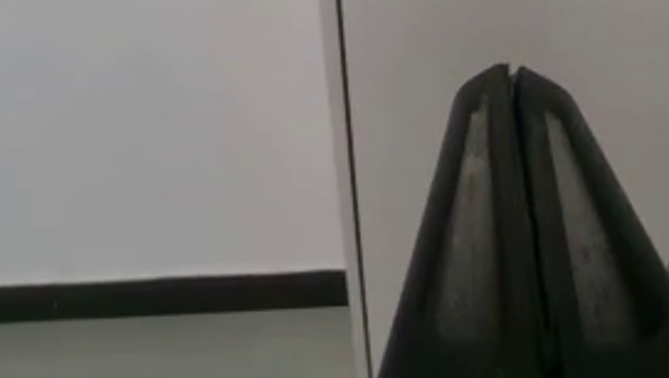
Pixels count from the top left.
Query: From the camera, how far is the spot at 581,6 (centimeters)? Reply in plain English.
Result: The spot at 581,6 lies at roughly 49 cm from the camera.
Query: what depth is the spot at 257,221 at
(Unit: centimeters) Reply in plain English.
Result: From where the picture was taken, the spot at 257,221 is about 111 cm away.
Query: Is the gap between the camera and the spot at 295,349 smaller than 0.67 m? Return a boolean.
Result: false
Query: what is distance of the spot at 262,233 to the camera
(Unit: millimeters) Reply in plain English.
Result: From the viewpoint of this photo, the spot at 262,233 is 1122 mm away.
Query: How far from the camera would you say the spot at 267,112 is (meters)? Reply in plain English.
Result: The spot at 267,112 is at a depth of 0.97 m.
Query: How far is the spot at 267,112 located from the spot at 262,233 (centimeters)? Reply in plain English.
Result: Going straight from the spot at 267,112 to the spot at 262,233 covers 22 cm.
